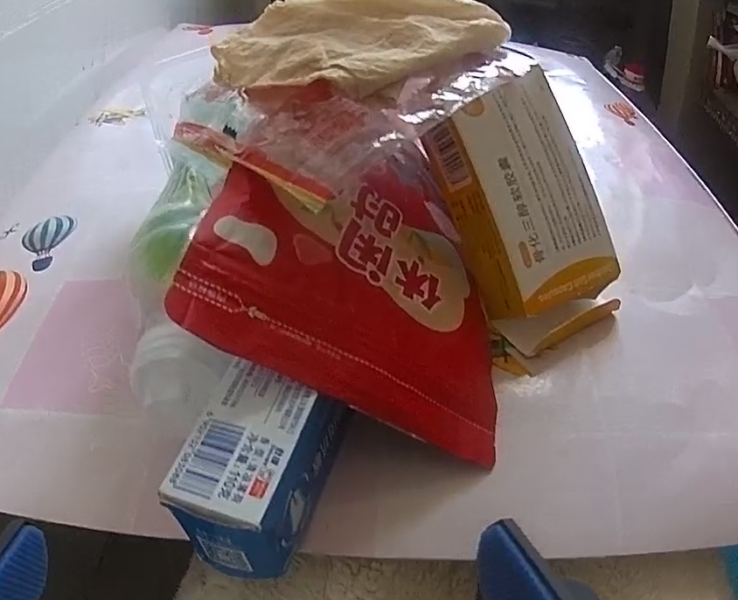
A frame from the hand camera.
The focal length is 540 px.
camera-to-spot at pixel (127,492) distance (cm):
18.5
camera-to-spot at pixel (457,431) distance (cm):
19.2
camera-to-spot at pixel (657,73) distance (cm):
106.9
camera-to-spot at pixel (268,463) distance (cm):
14.7
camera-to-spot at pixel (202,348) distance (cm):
17.5
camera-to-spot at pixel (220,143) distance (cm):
19.2
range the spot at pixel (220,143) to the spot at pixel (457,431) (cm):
13.9
